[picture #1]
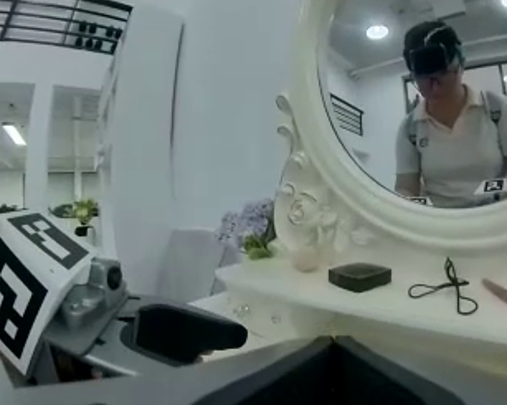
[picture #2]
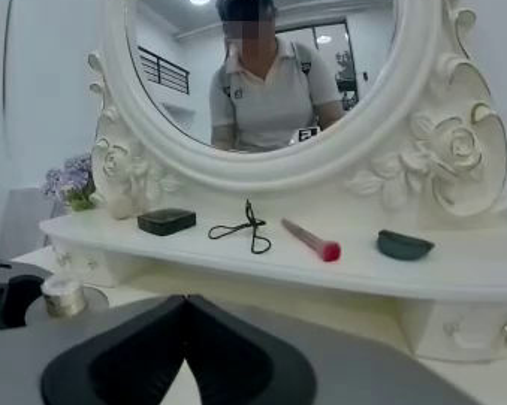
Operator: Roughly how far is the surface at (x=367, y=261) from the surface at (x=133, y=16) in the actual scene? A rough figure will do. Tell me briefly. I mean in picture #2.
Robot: 0.51 meters or so.
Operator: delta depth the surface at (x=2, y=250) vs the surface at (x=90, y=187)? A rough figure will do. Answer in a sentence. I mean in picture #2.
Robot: I'd say 0.16 meters.
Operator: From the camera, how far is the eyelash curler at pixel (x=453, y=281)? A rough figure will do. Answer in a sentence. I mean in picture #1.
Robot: It's 0.21 meters away.
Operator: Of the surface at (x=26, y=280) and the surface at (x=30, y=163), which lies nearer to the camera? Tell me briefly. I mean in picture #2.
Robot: The surface at (x=26, y=280), it seems.
